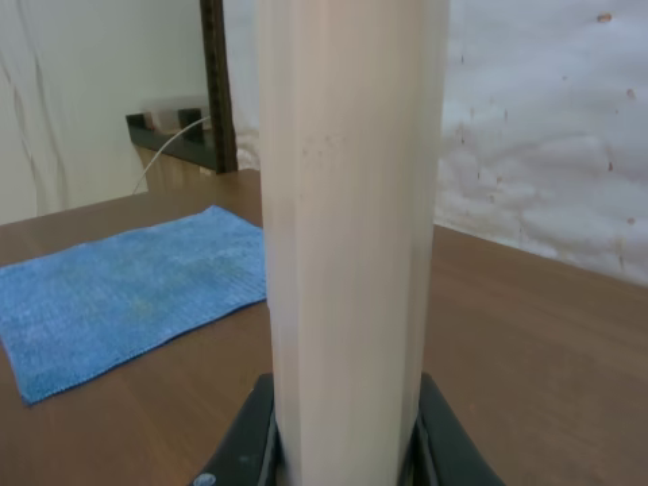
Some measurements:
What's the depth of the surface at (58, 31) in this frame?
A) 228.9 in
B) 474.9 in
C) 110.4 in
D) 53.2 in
D)
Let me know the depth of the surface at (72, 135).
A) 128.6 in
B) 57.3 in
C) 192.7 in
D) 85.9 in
B)
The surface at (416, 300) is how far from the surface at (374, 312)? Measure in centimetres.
0.8 cm.
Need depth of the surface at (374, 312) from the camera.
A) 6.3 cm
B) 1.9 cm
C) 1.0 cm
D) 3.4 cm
A)
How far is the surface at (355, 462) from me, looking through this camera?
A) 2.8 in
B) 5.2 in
A)
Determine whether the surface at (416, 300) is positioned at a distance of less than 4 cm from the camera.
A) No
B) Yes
A)
